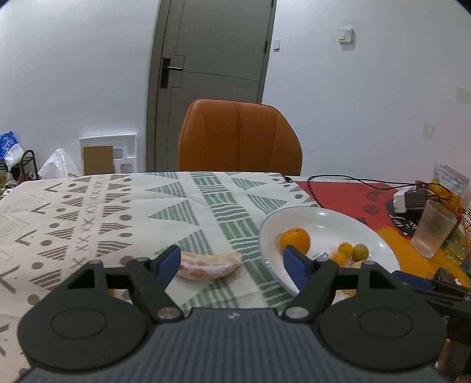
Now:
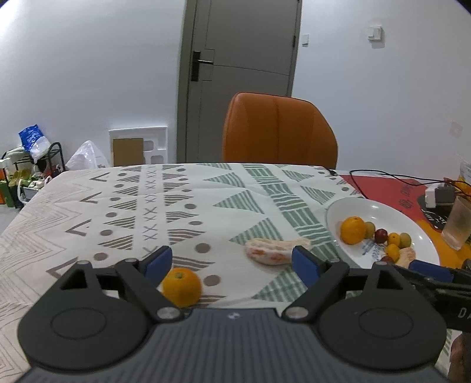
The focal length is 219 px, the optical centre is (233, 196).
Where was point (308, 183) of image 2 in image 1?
[256, 191]
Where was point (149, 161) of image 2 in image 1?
[118, 169]
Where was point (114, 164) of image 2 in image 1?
[83, 172]
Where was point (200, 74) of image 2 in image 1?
[170, 81]
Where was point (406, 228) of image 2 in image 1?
[362, 239]
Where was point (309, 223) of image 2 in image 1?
[248, 234]
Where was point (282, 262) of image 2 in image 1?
[205, 278]
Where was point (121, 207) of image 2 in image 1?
[64, 218]
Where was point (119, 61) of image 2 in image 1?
[91, 68]
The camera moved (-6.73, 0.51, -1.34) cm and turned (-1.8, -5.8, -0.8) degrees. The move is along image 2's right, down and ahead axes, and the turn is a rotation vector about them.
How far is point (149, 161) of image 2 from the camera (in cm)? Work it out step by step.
Same point in image 1: (118, 169)
Lens distortion: too large to triangulate
Estimated depth ≈ 161.2 cm
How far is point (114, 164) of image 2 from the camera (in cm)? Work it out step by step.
Same point in image 1: (83, 172)
Lens distortion: too large to triangulate
Estimated depth ≈ 150.4 cm
